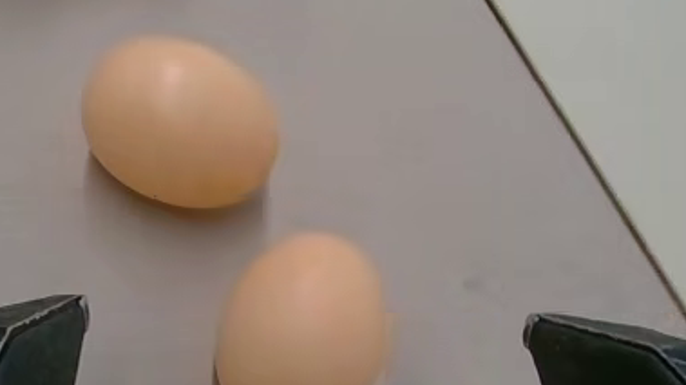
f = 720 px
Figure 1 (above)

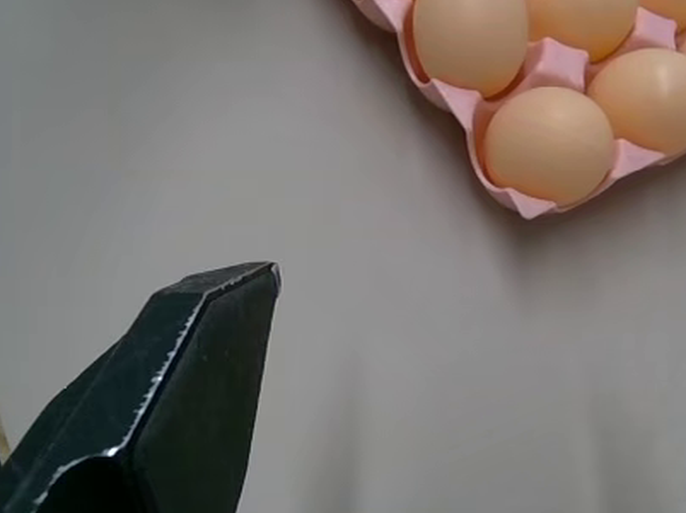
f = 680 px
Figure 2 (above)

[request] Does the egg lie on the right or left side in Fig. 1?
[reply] left
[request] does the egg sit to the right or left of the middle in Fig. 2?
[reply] right
